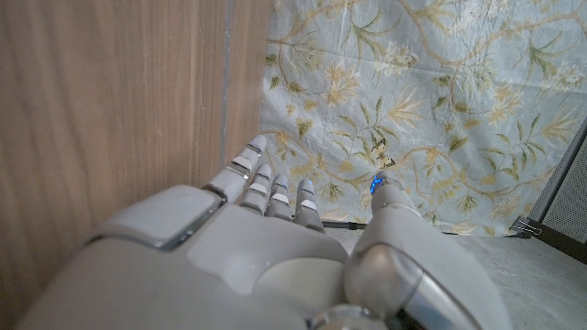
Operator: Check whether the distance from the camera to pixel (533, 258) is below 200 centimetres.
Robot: Yes.
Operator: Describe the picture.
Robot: A pale robotic hand reaches past a wood-grain panel toward a light fabric printed with flowers and leaves.
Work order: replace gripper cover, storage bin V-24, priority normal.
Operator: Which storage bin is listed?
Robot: The storage bin listed is V-24.
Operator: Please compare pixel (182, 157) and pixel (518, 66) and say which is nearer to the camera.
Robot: Pixel (182, 157).
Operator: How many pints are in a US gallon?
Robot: There are 8 pints in a US gallon.
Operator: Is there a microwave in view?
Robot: No, there is no microwave in view.
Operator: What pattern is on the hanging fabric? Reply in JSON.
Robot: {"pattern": "floral, with leaves and vines"}
